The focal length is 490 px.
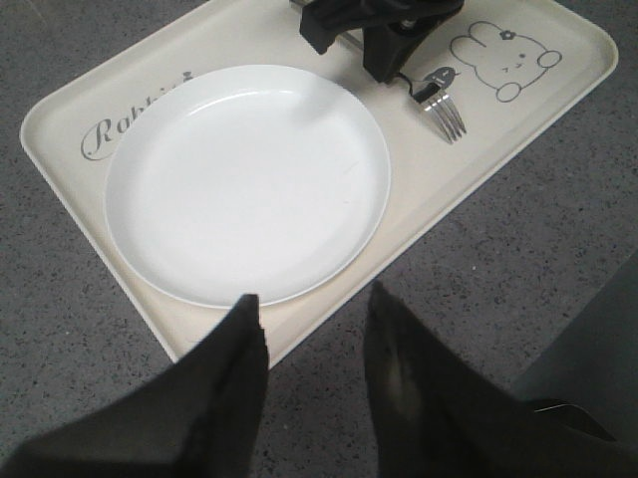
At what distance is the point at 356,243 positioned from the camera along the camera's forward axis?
30.1cm

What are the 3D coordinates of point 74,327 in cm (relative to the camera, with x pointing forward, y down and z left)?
(29.7, 6.6, 14.8)

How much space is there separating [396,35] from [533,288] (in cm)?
17.7

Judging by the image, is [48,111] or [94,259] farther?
[48,111]

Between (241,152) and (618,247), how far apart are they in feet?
0.817

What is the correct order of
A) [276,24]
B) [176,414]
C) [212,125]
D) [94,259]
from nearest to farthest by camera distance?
[176,414]
[94,259]
[212,125]
[276,24]

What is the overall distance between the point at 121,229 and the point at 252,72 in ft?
0.485

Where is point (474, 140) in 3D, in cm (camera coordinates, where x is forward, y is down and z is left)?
(34.0, -5.3, -10.7)

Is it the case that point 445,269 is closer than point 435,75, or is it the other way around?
point 445,269

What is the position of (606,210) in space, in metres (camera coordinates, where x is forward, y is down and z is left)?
(0.311, -0.004, -0.181)

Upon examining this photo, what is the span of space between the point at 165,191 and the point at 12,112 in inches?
6.20

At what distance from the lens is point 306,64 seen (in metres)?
0.385

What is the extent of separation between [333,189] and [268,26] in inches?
6.72

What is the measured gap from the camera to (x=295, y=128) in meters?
0.351

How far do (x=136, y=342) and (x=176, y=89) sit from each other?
0.178 metres

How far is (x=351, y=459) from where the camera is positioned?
0.252 m

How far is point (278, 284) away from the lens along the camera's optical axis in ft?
0.970

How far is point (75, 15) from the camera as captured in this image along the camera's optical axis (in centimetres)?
43.4

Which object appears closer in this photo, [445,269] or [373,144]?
[445,269]

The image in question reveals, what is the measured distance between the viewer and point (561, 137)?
33.8cm

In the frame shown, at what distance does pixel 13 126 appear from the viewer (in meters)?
0.376

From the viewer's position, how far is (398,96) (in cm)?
36.2

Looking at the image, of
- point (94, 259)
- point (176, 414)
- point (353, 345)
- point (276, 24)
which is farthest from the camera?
point (276, 24)
